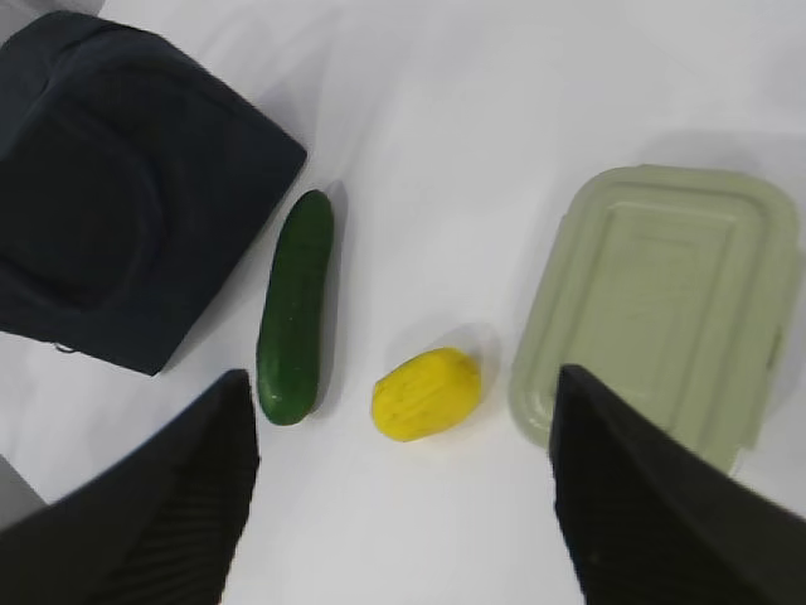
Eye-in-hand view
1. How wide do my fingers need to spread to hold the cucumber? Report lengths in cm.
Close to 4.1 centimeters.
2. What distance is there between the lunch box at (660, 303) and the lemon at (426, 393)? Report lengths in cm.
The distance is about 13.6 centimeters.
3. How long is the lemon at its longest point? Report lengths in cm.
Around 6.6 centimeters, longest side.
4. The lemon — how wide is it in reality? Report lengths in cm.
Probably around 4.5 centimeters.
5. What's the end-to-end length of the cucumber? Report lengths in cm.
Estimated 17.3 centimeters.
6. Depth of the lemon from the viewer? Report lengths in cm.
Close to 34.4 centimeters.
